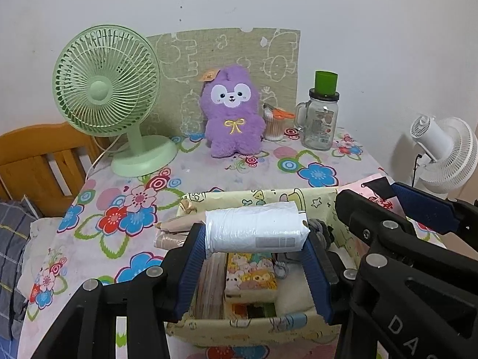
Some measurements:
Can you estimate how wide the purple plush actually is? (in mm) Answer: 117 mm
What's the distance from my viewpoint to the purple plush? (in mm) Answer: 474 mm
